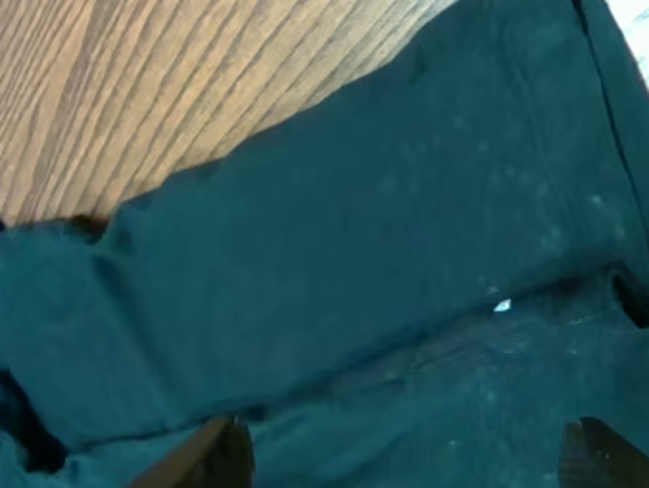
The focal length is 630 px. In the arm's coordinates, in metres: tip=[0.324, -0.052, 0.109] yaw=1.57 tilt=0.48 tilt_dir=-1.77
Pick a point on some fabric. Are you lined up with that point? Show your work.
Fabric: at (415, 283)
Spot straight below the gripper: (577, 222)
Offset right in the image ~ -0.056 m
Offset up in the image ~ -0.033 m
Image right, in the arm's axes = (cos(yaw), sin(yaw)) = (cos(1.57), sin(1.57)) = (0.001, 1.000)
Image up, in the arm's axes = (-sin(yaw), cos(yaw)) = (-1.000, 0.001)
Move = offset right * image right + offset up * image up = -0.056 * (0.001, 1.000) + (-0.033) * (-1.000, 0.001) = (0.033, -0.056) m
New position = tip + move = (0.324, -0.052) + (0.033, -0.056) = (0.357, -0.108) m
Distance to move = sqrt(0.033**2 + (-0.056)**2) = 0.065 m
Lined up (within 0.02 m)? 0.065 >= 0.02, so no
